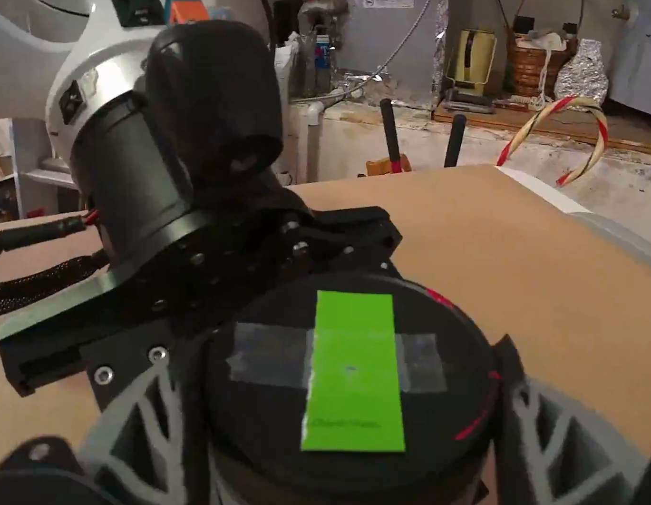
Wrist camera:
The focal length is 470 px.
- Distance of the spot at pixel (x=34, y=150) from the lens in mm?
- about 1277 millimetres
- So how far away from us is the spot at pixel (x=138, y=426) in this picture in mm?
- about 90 millimetres
- The spot at pixel (x=444, y=252) and the spot at pixel (x=77, y=490): which one is nearer to the camera?
- the spot at pixel (x=77, y=490)
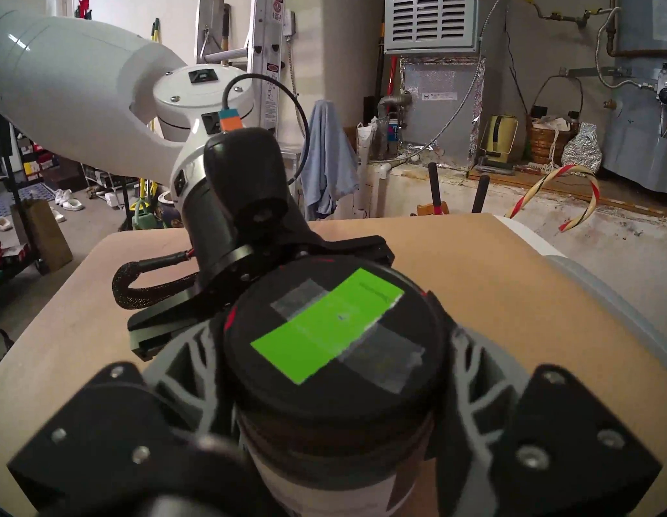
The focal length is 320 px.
- Distance of the spot at pixel (x=538, y=70) from the lens in mm?
- about 1301 millimetres
- So how far away from us is the spot at pixel (x=533, y=356) in this picture in mm?
- about 193 millimetres
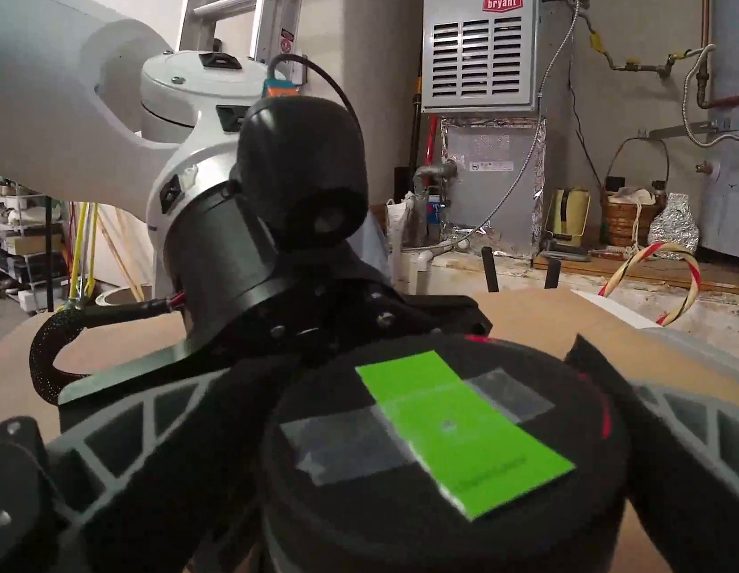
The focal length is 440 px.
- Distance of the spot at pixel (x=22, y=73) from the lens in mm?
- about 188 millimetres
- So how far away from us is the spot at pixel (x=395, y=241) in this picture in mm?
- about 1473 millimetres
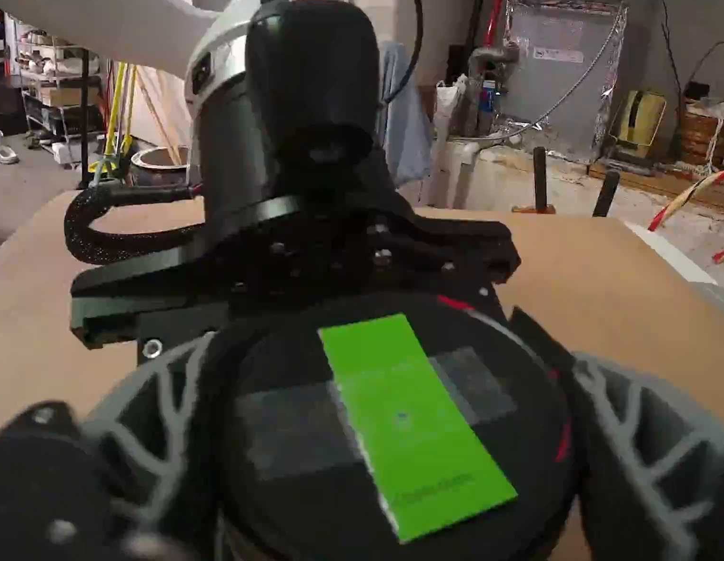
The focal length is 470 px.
- Distance of the spot at pixel (x=473, y=30) from the lens in mm?
- about 1535 millimetres
- So how far away from us is the spot at pixel (x=99, y=280) in this picture in mm?
- about 140 millimetres
